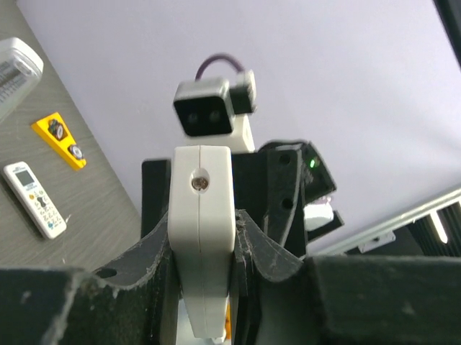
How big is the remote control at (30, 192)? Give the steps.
Physical size ~ 13.1 cm
Edges: (11, 164), (58, 234)
Apparent size = sqrt((58 - 11)**2 + (234 - 164)**2) = 84 px
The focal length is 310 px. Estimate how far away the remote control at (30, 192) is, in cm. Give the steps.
Depth = focal length * physical size / apparent size = 310 * 13.1 / 84 = 48.3 cm
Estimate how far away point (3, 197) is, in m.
0.461
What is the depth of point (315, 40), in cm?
78.8
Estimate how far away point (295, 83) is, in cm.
81.1
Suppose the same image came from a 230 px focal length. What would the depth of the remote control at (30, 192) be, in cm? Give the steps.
Depth = focal length * physical size / apparent size = 230 * 13.1 / 84 = 35.9 cm
